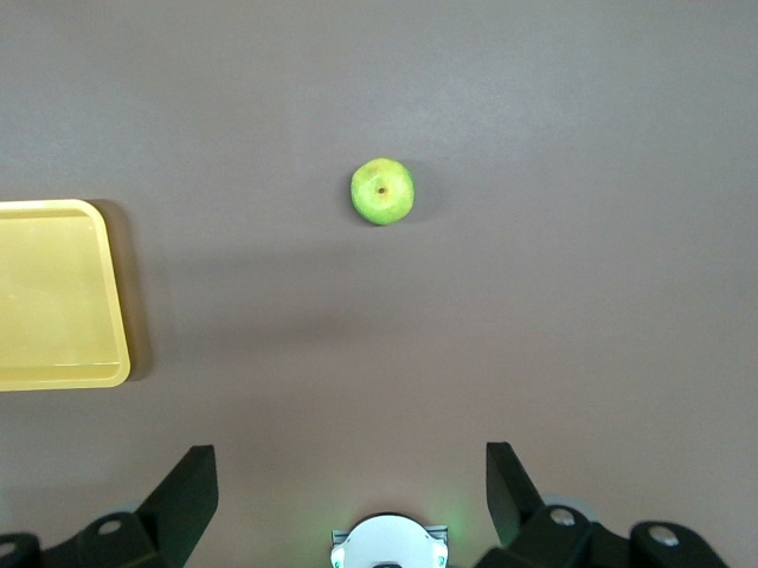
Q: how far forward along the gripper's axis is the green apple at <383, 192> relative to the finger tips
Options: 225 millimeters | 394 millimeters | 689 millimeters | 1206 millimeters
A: 394 millimeters
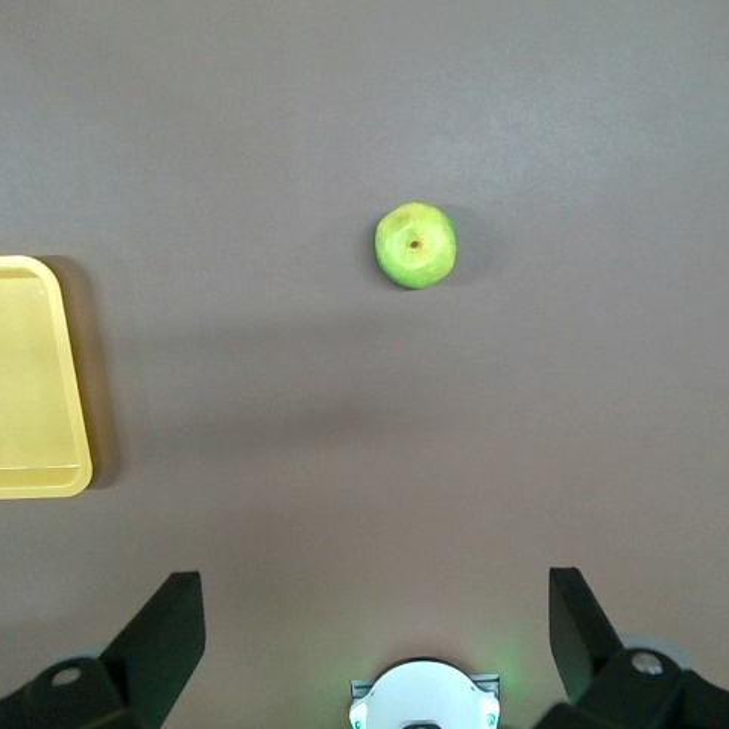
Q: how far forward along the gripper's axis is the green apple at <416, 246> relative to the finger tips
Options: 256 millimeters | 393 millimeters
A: 393 millimeters
